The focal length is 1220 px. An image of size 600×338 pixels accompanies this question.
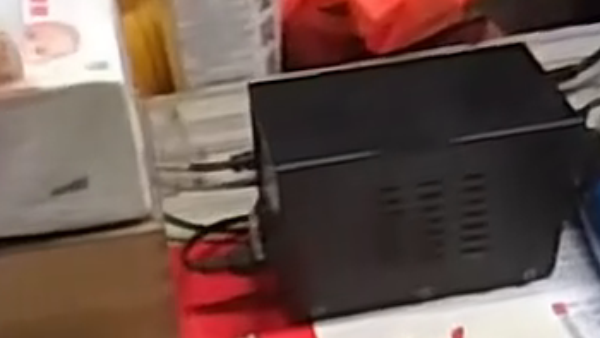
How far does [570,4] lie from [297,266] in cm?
119.1

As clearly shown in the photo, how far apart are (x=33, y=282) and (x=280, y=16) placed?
0.407 metres

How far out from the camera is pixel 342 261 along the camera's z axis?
2.179 ft

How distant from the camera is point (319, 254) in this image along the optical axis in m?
0.671

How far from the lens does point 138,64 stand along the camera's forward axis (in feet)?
3.162

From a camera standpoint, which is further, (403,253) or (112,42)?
(403,253)

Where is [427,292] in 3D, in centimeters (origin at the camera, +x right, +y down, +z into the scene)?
(7.0, 6.7, 66.4)

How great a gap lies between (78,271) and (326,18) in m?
0.408

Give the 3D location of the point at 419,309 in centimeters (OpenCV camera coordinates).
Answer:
(6.5, 7.7, 66.4)

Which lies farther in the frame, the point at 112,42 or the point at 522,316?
the point at 522,316

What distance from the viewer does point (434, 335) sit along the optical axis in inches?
25.42

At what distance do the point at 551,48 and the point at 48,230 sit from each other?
45.7 centimetres

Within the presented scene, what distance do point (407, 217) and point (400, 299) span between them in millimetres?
47

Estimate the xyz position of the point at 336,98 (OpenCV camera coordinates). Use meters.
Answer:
(0.020, -0.039, 0.671)

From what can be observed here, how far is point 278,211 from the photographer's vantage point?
0.686m

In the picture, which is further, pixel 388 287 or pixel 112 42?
pixel 388 287

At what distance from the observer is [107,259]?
0.584 m

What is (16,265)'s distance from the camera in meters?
0.572

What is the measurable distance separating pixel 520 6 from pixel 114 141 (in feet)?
4.623

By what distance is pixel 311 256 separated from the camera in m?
0.673

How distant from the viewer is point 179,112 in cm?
85.5
